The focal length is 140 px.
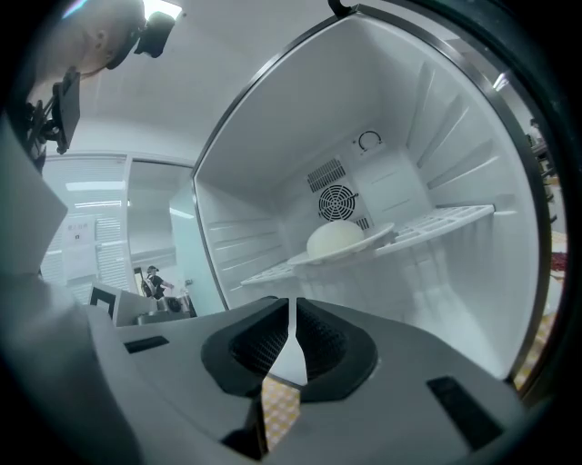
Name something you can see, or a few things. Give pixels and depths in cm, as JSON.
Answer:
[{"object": "plate", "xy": [350, 250], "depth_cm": 12.3}]

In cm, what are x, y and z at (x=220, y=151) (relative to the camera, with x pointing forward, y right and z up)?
(20.6, -12.3, 14.3)

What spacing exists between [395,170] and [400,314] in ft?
0.906

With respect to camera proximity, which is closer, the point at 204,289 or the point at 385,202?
the point at 385,202

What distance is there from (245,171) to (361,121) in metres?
0.266

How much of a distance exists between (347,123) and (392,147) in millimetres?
99

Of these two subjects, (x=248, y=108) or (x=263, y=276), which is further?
(x=263, y=276)

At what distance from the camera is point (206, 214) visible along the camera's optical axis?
0.244 meters

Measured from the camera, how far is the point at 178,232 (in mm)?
1210

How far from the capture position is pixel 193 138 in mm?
1385

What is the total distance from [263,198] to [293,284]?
252 mm

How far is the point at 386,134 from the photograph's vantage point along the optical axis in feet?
0.672

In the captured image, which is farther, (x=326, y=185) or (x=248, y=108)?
(x=326, y=185)

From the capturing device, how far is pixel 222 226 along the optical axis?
26.0 centimetres

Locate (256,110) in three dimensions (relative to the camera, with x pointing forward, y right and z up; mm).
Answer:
(157, -49, 176)

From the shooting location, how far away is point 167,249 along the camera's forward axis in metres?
1.095

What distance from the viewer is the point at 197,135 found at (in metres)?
1.431

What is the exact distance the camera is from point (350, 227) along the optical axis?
0.569ft
